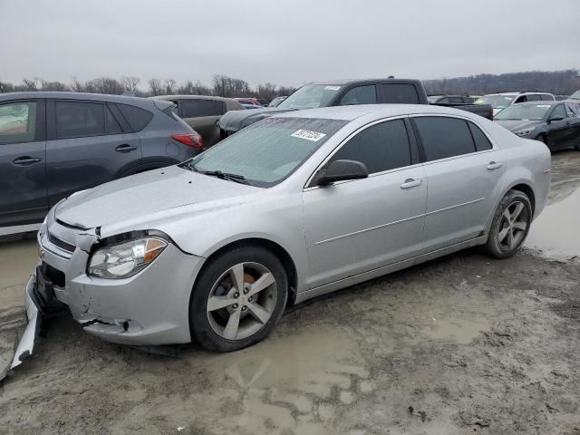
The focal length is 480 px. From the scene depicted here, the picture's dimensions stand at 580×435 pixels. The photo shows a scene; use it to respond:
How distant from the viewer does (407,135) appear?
408cm

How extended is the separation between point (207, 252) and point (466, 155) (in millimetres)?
2725

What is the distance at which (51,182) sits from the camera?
16.9 ft

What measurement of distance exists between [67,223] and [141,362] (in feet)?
3.43

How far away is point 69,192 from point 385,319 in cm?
368

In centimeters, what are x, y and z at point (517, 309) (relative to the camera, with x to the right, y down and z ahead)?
(181, 73, 380)

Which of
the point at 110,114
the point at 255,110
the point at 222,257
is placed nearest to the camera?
the point at 222,257

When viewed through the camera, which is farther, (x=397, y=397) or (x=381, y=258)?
(x=381, y=258)

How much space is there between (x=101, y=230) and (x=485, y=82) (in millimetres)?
61679

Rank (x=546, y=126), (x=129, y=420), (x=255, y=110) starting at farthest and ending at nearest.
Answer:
(x=546, y=126), (x=255, y=110), (x=129, y=420)

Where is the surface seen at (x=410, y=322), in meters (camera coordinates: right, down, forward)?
(0.91, 0.79, 3.59)

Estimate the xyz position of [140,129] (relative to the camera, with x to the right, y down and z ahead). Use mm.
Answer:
(-1794, -1063, 5730)

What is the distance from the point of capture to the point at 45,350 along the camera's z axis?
3184 mm

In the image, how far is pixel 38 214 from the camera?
16.8ft

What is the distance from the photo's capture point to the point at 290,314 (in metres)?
3.72

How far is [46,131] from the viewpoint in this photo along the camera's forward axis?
5.23 metres

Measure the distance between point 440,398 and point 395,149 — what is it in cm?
206

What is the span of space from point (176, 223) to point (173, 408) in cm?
105

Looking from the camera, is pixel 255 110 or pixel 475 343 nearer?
pixel 475 343

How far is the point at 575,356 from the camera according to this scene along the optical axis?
3.12 meters

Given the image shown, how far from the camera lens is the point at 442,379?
113 inches

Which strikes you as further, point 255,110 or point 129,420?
point 255,110

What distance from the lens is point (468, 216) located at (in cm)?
435
